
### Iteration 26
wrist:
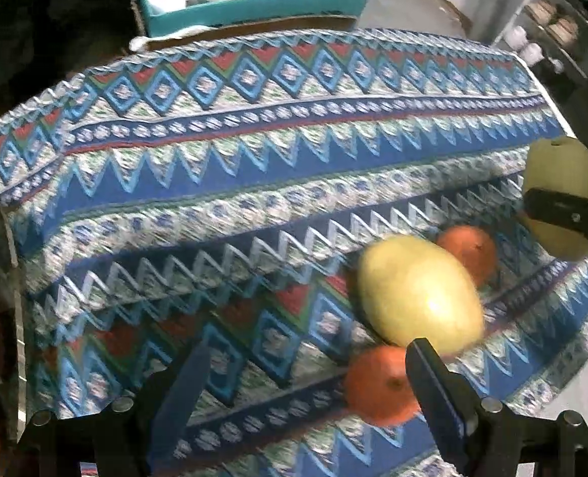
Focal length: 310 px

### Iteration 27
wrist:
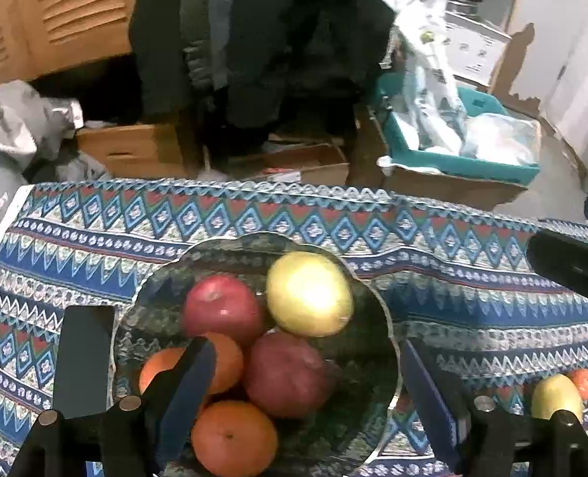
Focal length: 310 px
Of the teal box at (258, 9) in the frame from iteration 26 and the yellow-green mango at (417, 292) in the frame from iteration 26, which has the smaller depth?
the yellow-green mango
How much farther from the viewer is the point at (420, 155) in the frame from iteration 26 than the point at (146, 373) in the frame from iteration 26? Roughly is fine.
5 inches
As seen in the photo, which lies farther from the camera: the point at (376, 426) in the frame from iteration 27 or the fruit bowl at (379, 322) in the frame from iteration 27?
the fruit bowl at (379, 322) in the frame from iteration 27
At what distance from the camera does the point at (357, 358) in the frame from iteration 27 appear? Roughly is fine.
10 inches
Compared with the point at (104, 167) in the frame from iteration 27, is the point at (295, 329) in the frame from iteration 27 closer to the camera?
yes
